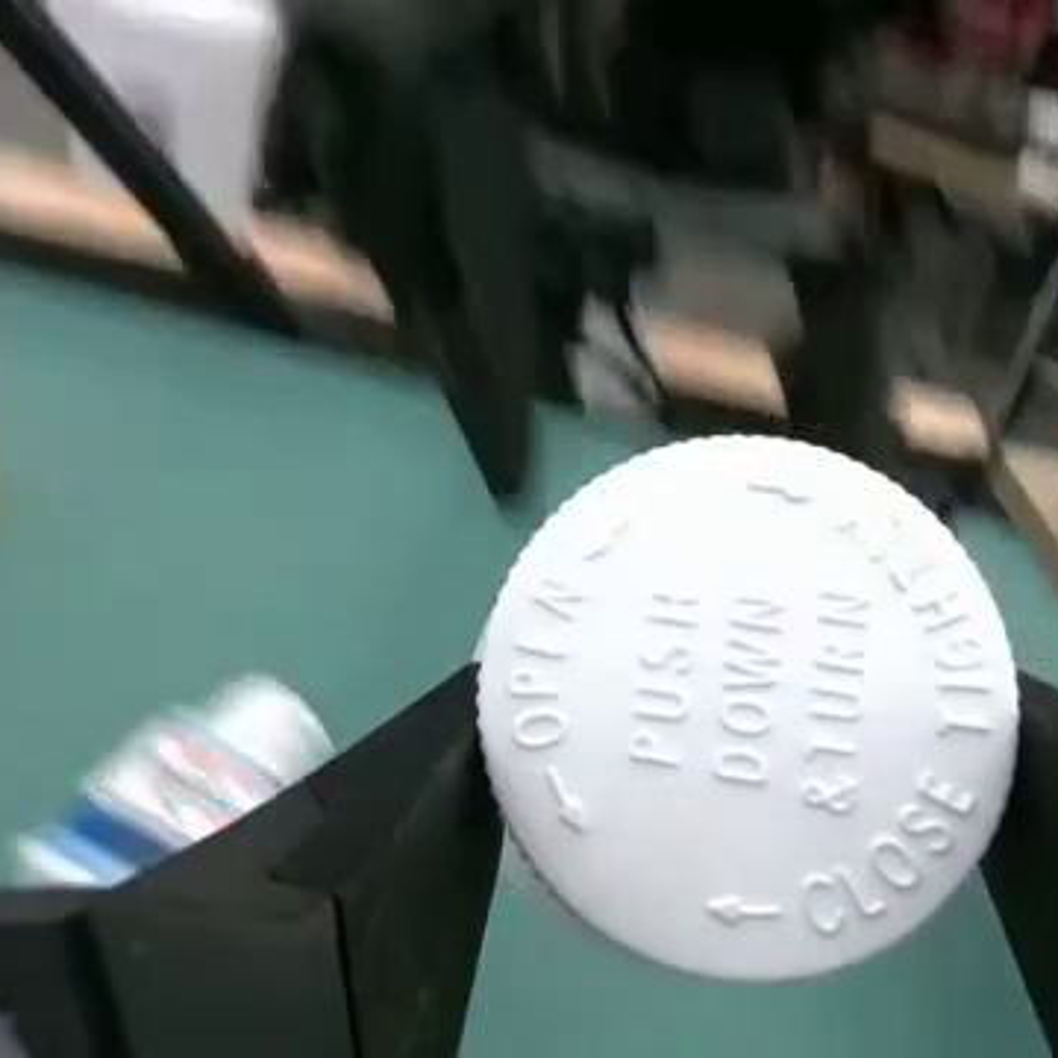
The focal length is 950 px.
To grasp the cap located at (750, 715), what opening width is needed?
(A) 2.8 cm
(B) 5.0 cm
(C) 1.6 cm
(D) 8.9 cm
B
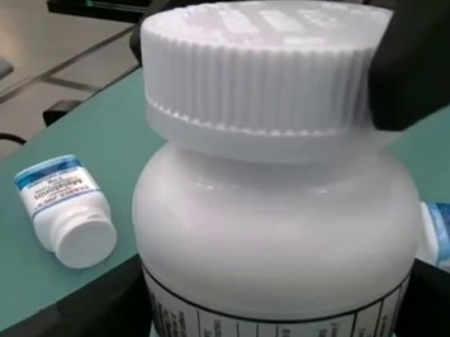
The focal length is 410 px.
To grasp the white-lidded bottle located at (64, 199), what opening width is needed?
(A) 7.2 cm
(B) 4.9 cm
B
